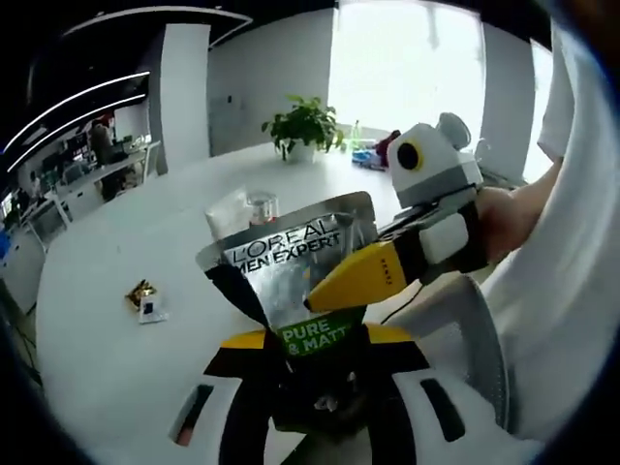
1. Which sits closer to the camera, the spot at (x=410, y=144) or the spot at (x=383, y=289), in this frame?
the spot at (x=383, y=289)
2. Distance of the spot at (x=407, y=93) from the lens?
1.695 m
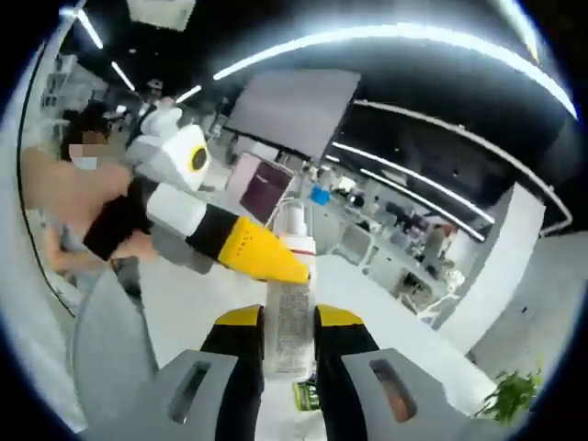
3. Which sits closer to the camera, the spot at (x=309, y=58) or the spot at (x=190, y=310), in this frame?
the spot at (x=190, y=310)
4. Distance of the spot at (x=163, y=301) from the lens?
0.373 m
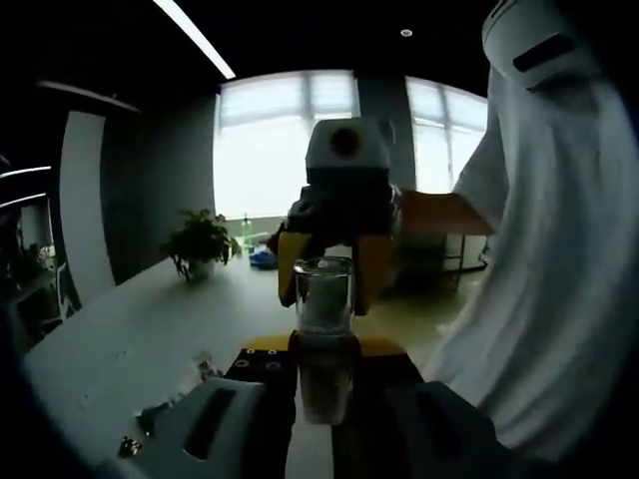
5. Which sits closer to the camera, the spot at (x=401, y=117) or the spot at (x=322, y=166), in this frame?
the spot at (x=322, y=166)
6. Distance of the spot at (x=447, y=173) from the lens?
2.387 m
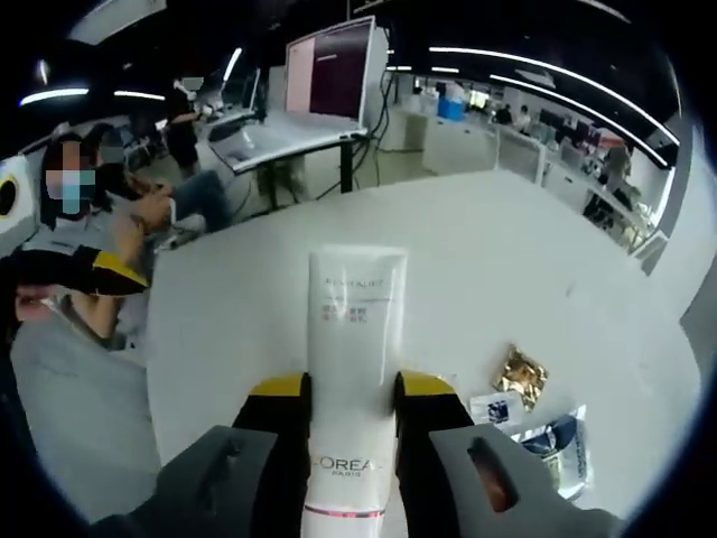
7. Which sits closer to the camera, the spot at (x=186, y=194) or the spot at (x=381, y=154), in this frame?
the spot at (x=186, y=194)
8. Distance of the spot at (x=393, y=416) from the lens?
0.099 m
